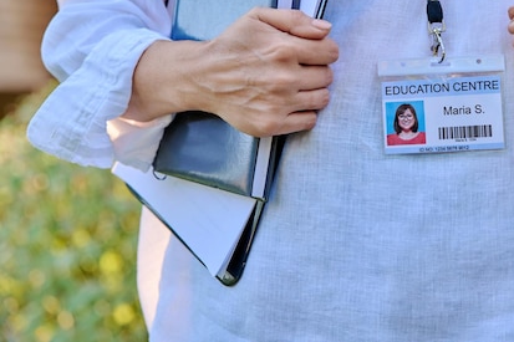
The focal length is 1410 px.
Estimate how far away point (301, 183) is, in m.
1.059
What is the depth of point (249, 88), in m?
1.056
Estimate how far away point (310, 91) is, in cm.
105.6
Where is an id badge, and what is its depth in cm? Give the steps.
Pixel: (442, 105)
Endpoints: (382, 108), (502, 101)
Size in the image = sqrt((502 - 382)^2 + (108 - 101)^2) = 120 px
True size ≈ 9.0 cm
Depth = focal length * true size / size in the image = 1410 * 9.0 / 120 = 105.8 cm
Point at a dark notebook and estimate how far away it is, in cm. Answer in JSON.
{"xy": [204, 14], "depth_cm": 111.0}
